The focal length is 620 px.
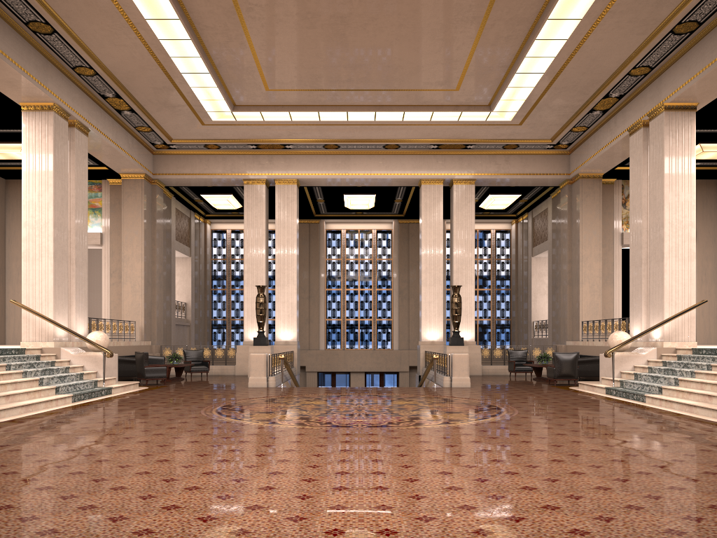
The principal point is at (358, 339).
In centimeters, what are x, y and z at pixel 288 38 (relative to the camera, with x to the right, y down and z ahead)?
(-147, -630, 1292)

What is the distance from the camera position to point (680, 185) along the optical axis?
1362cm

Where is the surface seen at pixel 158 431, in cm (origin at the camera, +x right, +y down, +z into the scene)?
(-249, 114, 769)

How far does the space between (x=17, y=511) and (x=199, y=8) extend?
421 inches

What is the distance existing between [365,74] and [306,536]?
526 inches

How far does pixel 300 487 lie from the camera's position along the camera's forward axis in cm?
474

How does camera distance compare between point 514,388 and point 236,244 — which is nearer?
point 514,388

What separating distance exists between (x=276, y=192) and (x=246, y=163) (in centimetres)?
131

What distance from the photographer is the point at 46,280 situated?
13614 mm

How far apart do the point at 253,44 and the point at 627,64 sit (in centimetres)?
822

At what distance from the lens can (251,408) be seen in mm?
10268

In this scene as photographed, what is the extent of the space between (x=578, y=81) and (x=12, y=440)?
1407 cm

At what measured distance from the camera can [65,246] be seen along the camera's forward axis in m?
14.2

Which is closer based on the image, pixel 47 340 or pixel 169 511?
pixel 169 511

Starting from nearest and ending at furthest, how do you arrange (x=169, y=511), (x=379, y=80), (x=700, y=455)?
1. (x=169, y=511)
2. (x=700, y=455)
3. (x=379, y=80)

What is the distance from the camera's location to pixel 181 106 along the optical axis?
16.4 m

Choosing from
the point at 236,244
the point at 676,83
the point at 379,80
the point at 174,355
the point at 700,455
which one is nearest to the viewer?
the point at 700,455

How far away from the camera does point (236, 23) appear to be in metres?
12.3

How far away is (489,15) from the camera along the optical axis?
1197 centimetres

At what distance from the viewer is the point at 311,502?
4.32 metres

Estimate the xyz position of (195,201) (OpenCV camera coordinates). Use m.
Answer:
(-6.31, -5.37, 23.92)

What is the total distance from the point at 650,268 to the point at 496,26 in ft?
21.0

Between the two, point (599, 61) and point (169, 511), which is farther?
point (599, 61)
